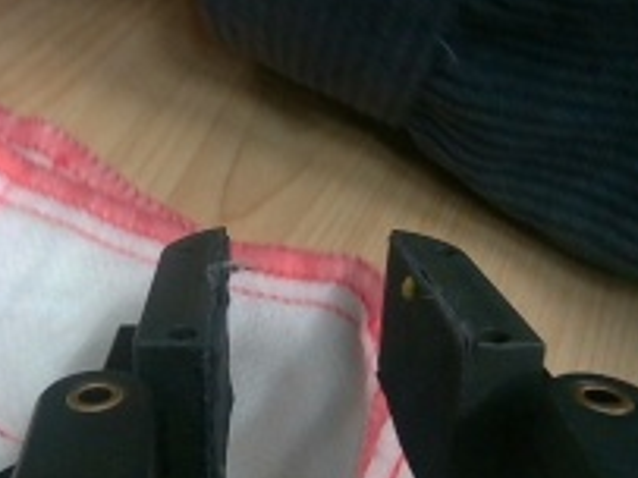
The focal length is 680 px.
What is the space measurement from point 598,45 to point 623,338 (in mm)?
62

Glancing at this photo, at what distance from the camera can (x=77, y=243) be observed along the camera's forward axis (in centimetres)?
12.4

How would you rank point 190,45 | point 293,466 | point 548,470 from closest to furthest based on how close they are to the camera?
point 548,470, point 293,466, point 190,45

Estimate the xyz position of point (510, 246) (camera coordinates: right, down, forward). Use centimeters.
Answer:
(4.2, 0.2, 15.7)

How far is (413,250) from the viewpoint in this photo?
10.1 cm

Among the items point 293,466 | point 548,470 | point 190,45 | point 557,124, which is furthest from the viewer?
point 190,45

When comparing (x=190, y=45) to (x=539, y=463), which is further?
(x=190, y=45)

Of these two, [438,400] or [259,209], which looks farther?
[259,209]

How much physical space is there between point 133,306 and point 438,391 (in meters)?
0.060

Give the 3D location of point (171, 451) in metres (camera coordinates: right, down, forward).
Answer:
(-0.017, 0.024, 0.074)

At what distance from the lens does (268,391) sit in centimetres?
12.3

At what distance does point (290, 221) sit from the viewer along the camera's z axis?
143 mm

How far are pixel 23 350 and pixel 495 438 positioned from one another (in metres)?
0.078

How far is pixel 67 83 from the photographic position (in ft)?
0.479

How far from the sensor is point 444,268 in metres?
0.095

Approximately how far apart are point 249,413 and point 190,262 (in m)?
0.041

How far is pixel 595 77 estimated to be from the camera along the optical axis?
133 millimetres

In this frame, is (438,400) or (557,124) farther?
(557,124)

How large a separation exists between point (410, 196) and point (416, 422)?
74 mm

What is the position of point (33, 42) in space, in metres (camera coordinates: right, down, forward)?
(-0.065, -0.045, 0.150)

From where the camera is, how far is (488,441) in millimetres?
79

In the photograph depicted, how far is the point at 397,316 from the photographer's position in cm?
10.0

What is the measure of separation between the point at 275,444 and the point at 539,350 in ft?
0.188
